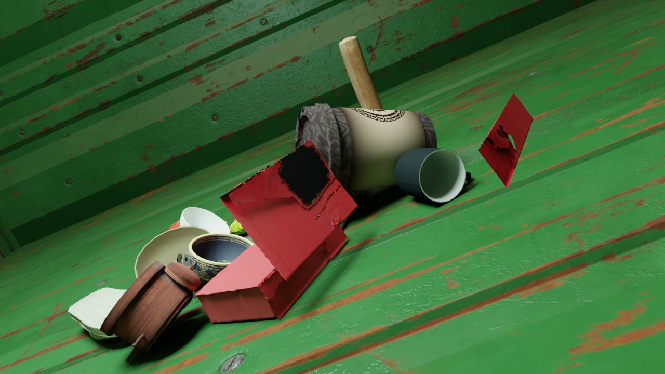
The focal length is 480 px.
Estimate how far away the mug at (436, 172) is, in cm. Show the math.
Edges: (394, 175), (470, 175)
Physical span across the view ≈ 12.5 cm
Apparent span = 470 - 394 = 76 px
Depth = focal length * physical span / apparent span = 480 * 12.5 / 76 = 78.9 cm
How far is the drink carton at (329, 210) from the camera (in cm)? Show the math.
Edges: (314, 221), (347, 191)
Physical span across the view ≈ 8.2 cm
Apparent span = sqrt((347 - 314)^2 + (221 - 191)^2) = 45 px
Depth = focal length * physical span / apparent span = 480 * 8.2 / 45 = 87.5 cm
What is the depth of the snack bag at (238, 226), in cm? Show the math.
Edges: (235, 218), (245, 233)
Physical span across the view ≈ 4.4 cm
Apparent span = sqrt((245 - 235)^2 + (233 - 218)^2) = 18 px
Depth = focal length * physical span / apparent span = 480 * 4.4 / 18 = 117.3 cm
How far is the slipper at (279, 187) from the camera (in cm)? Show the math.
Edges: (244, 197), (302, 198)
Physical span across the view ≈ 13.8 cm
Apparent span = sqrt((302 - 244)^2 + (198 - 197)^2) = 58 px
Depth = focal length * physical span / apparent span = 480 * 13.8 / 58 = 114.2 cm
